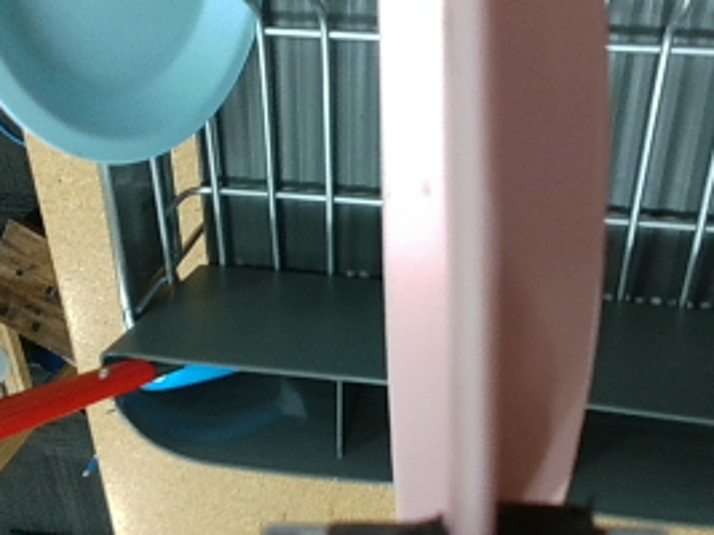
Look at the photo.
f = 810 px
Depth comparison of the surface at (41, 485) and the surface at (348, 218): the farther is the surface at (41, 485).
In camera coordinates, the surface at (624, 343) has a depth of 37.5 cm.
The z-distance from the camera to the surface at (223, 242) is 44.3 cm.
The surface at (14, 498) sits 183.6 cm from the camera.
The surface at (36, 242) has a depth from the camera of 123.6 cm.
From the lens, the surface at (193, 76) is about 36.0 cm away.
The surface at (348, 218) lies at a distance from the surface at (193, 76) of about 11.3 cm.
